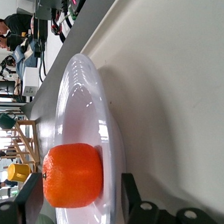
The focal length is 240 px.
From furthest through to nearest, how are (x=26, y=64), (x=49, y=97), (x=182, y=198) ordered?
(x=26, y=64), (x=49, y=97), (x=182, y=198)

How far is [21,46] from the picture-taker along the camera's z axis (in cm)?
117.7

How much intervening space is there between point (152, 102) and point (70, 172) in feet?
0.359

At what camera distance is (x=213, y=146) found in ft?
0.392

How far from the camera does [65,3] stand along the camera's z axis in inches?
17.29

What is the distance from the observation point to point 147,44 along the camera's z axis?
17.9 centimetres

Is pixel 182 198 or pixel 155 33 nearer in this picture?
pixel 182 198

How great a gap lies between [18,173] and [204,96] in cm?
90.2

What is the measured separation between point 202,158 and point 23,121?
3.429 ft

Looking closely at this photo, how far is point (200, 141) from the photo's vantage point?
0.128 meters

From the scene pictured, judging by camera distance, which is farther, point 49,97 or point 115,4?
point 49,97

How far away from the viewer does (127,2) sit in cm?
20.6

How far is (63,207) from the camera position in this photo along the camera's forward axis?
236mm

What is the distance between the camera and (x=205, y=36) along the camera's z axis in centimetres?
12.6

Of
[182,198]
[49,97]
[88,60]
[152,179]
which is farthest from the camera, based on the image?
[49,97]

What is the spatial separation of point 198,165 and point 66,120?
222 mm

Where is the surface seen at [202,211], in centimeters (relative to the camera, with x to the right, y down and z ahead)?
(4.1, 4.5, 11.2)

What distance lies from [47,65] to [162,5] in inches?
27.96

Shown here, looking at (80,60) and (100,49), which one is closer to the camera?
(80,60)

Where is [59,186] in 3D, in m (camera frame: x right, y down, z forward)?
(-0.050, 0.070, 0.225)

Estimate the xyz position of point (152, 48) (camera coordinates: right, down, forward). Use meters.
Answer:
(0.028, -0.046, 0.173)

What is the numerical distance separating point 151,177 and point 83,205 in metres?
0.103

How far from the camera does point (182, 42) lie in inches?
5.61
